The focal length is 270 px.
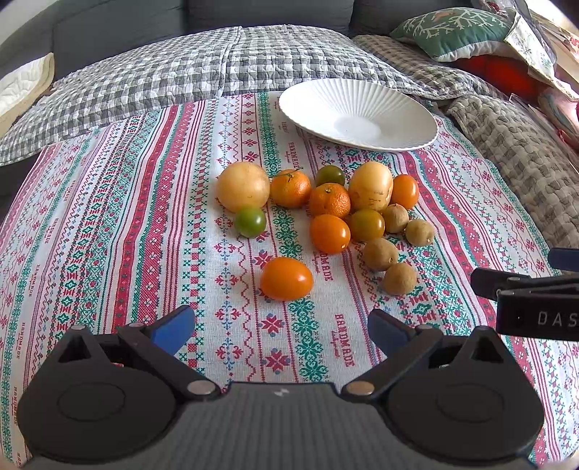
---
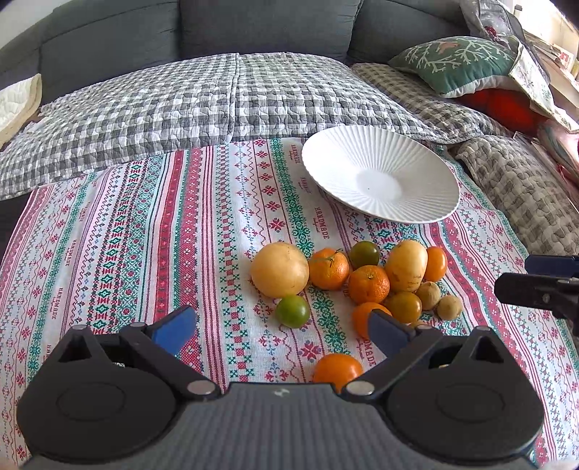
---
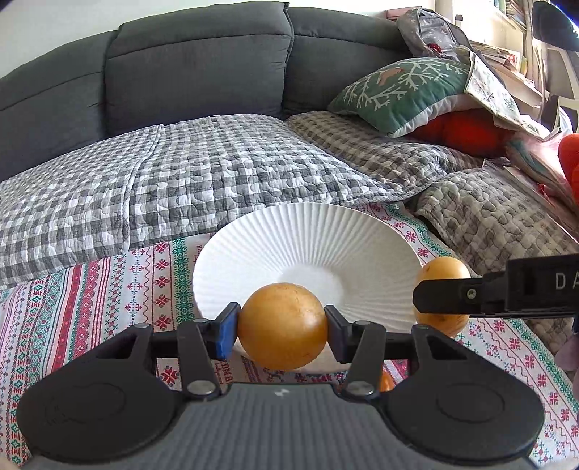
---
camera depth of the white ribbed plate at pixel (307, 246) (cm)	30
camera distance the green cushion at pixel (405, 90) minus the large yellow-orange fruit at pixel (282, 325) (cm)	29
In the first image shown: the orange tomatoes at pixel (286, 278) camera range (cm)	19
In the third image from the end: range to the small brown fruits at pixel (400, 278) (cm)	19
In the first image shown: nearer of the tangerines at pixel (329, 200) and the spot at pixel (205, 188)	tangerines at pixel (329, 200)
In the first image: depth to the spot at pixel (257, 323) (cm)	19
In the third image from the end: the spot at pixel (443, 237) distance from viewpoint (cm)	23
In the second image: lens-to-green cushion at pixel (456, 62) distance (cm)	40
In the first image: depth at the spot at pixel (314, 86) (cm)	36
